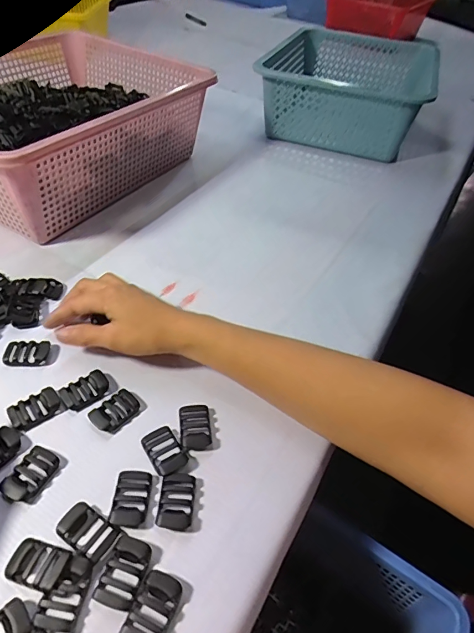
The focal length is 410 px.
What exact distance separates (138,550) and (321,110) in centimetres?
68.3

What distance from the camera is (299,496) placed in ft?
1.021

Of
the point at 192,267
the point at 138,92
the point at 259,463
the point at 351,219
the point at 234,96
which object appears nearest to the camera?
the point at 259,463

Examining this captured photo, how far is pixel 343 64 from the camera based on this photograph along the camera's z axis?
3.053ft

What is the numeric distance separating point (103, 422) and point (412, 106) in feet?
2.073

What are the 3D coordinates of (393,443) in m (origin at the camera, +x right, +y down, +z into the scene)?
(0.108, 0.088, 0.286)

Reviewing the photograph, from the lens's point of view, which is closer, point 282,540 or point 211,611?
point 211,611

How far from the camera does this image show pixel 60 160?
443 mm

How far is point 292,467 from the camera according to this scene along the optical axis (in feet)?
1.058

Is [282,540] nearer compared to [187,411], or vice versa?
[282,540]

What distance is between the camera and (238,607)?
0.265m

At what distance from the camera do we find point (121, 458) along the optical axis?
0.317 m

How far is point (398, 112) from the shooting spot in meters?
0.639

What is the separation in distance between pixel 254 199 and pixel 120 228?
0.189 metres

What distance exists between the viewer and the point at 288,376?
318mm

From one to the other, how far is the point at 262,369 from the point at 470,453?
0.489ft

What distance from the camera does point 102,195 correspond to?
54.7 cm

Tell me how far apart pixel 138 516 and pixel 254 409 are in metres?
0.120

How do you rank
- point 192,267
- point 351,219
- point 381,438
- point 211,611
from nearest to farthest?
point 211,611, point 381,438, point 192,267, point 351,219

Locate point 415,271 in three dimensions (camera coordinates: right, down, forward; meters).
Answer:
(0.209, -0.052, 0.485)

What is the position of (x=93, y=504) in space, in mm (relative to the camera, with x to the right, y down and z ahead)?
(-102, 133, 292)

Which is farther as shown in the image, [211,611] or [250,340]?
[250,340]

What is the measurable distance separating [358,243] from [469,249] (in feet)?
2.029
